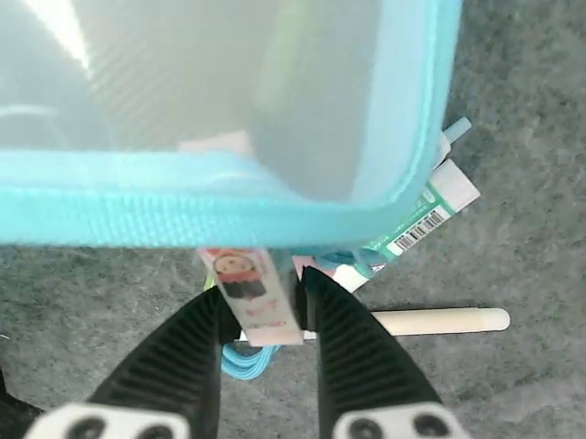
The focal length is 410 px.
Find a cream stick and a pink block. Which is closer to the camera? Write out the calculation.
Cream stick: pixel (439, 320), depth ~ 20.8 cm
Pink block: pixel (248, 293), depth ~ 11.0 cm
Compare the depths: 11.0 < 20.8
Answer: pink block
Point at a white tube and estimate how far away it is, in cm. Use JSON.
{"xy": [430, 208], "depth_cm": 16.7}
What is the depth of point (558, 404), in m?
0.24
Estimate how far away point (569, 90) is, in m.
0.16
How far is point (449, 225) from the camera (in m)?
0.19
